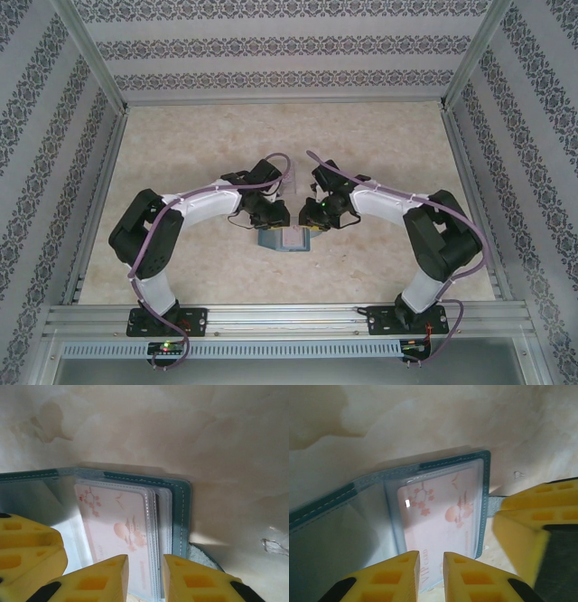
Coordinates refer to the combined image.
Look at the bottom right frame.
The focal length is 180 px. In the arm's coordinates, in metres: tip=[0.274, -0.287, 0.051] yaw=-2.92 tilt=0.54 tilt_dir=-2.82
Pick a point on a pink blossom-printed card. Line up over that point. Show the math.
Pink blossom-printed card: at (442, 506)
Going straight down, the gripper lands at: (412, 536)
Offset right in the picture ≈ 0.021 m
Offset up in the picture ≈ 0.016 m
Picture right, in the arm's axes = (cos(yaw), sin(yaw)) = (cos(-2.92), sin(-2.92)) = (-0.976, -0.220)
Picture up, in the arm's axes = (-sin(yaw), cos(yaw)) = (0.220, -0.976)
Move = offset right × picture right + offset up × picture up = 0.021 × (-0.976, -0.220) + 0.016 × (0.220, -0.976) = (-0.017, -0.020) m
New position = tip + move = (0.274, -0.287) + (-0.017, -0.020) = (0.257, -0.307) m
Distance to move = √((-0.017)² + (-0.020)²) = 0.026 m
Lined up before the move (within 0.02 m)? 0.026 ≥ 0.02, so no
